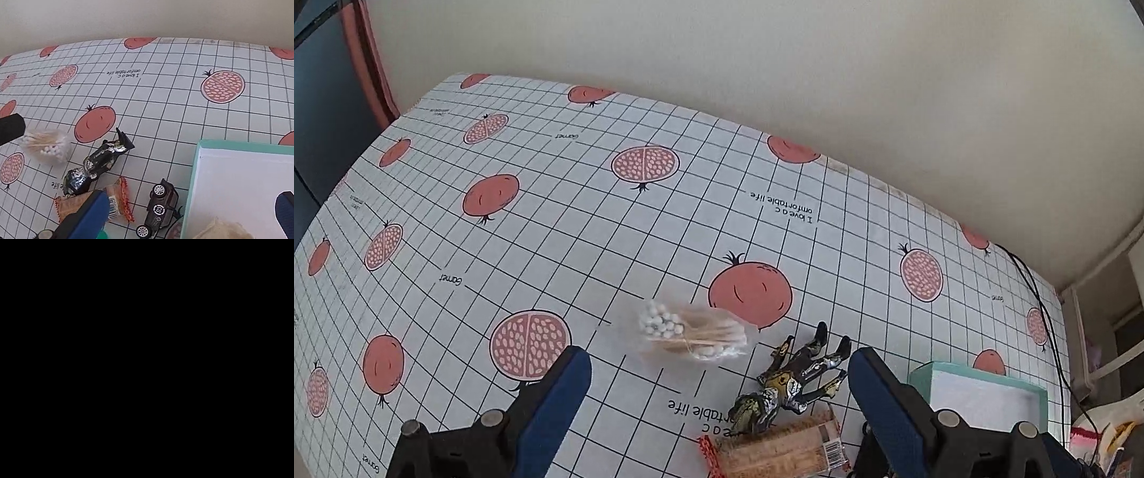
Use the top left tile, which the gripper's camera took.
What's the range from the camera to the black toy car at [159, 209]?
22 centimetres
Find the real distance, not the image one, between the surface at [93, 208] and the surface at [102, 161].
18 centimetres
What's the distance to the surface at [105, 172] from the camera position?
28 centimetres
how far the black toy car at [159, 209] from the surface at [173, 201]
2 centimetres
